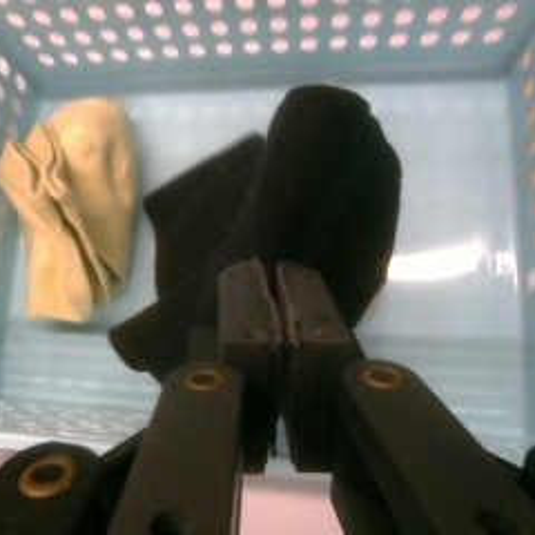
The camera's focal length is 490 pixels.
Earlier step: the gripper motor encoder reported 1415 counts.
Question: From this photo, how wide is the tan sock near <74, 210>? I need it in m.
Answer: Around 0.058 m

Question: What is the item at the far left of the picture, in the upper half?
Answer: A folded tan fabric item, apparently a sock

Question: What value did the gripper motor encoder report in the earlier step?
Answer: 1415 counts

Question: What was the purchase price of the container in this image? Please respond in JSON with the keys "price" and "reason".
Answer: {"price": null, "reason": "The purchase price cannot be determined from the photo."}

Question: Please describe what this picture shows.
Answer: A robotic gripper is positioned over a light blue perforated basket containing a black fabric item and a tan fabric item, which appear to be socks.

